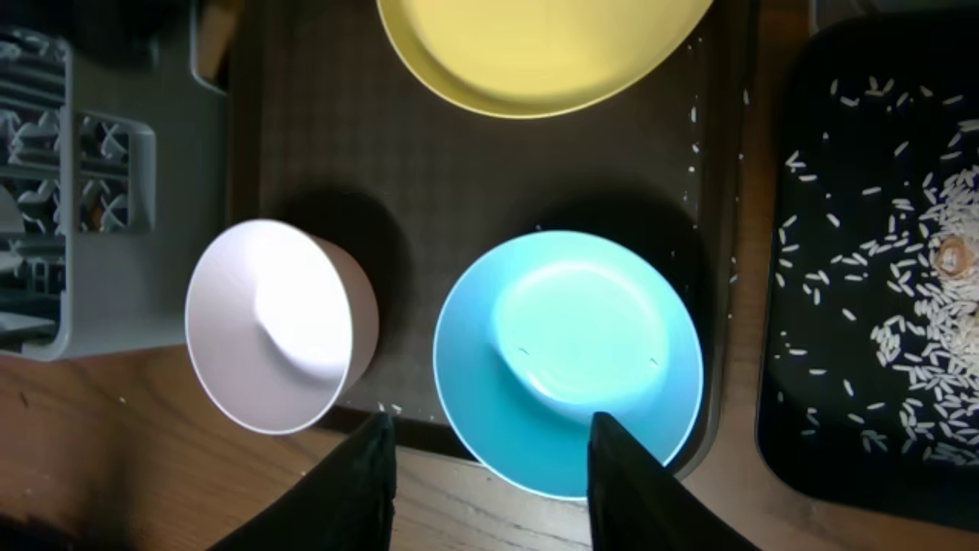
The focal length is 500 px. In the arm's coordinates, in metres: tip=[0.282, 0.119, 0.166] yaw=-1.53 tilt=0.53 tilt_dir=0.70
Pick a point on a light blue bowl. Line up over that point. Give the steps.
Light blue bowl: pixel (566, 334)
Going straight down, the gripper lands at: (598, 337)
Error right in the picture ~ -0.017 m
Error up in the picture ~ 0.001 m
Picture right, in the arm's axes = (cos(yaw), sin(yaw)) = (cos(-1.53), sin(-1.53)) = (0.041, -0.999)
Picture up, in the arm's axes = (-sin(yaw), cos(yaw)) = (0.999, 0.041)
Move = error right * picture right + error up * picture up = -0.017 * (0.041, -0.999) + 0.001 * (0.999, 0.041) = (0.000, 0.017) m
Goal = tip + move = (0.282, 0.119) + (0.000, 0.017) = (0.282, 0.136) m
Length of the move = sqrt(0.000**2 + 0.017**2) = 0.017 m
Lined up already (within 0.02 m)? 0.017 < 0.02, so yes
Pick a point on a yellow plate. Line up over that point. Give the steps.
Yellow plate: pixel (517, 58)
Going straight down, the gripper lands at: (598, 337)
Error right in the picture ~ -0.044 m
Error up in the picture ~ 0.147 m
Picture right, in the arm's axes = (cos(yaw), sin(yaw)) = (cos(-1.53), sin(-1.53)) = (0.041, -0.999)
Picture up, in the arm's axes = (-sin(yaw), cos(yaw)) = (0.999, 0.041)
Move = error right * picture right + error up * picture up = -0.044 * (0.041, -0.999) + 0.147 * (0.999, 0.041) = (0.145, 0.050) m
Goal = tip + move = (0.282, 0.119) + (0.145, 0.050) = (0.427, 0.169) m
Length of the move = sqrt(0.145**2 + 0.050**2) = 0.153 m
Lined up already (within 0.02 m)? 0.153 >= 0.02, so no
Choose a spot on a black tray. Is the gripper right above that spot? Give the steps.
Black tray: pixel (413, 178)
Going straight down, the gripper lands at: (598, 337)
Error right in the picture ~ -0.108 m
Error up in the picture ~ 0.086 m
Picture right, in the arm's axes = (cos(yaw), sin(yaw)) = (cos(-1.53), sin(-1.53)) = (0.041, -0.999)
Picture up, in the arm's axes = (-sin(yaw), cos(yaw)) = (0.999, 0.041)
Move = error right * picture right + error up * picture up = -0.108 * (0.041, -0.999) + 0.086 * (0.999, 0.041) = (0.081, 0.111) m
Goal = tip + move = (0.282, 0.119) + (0.081, 0.111) = (0.363, 0.230) m
Length of the move = sqrt(0.081**2 + 0.111**2) = 0.137 m
Lined up (within 0.02 m)? 0.137 >= 0.02, so no
